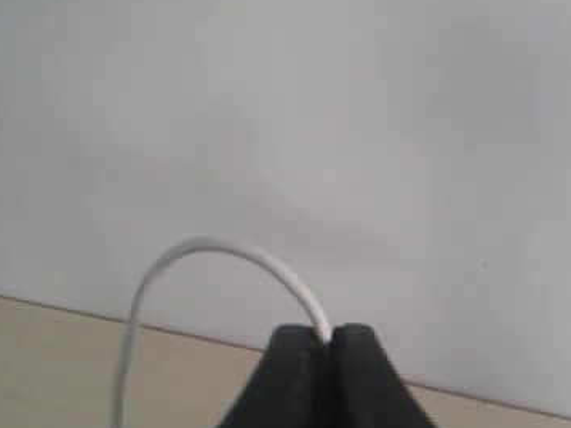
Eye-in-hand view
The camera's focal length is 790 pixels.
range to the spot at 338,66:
48 centimeters
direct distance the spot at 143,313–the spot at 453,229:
35 centimeters
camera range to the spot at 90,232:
71 centimeters
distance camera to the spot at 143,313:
77 centimeters
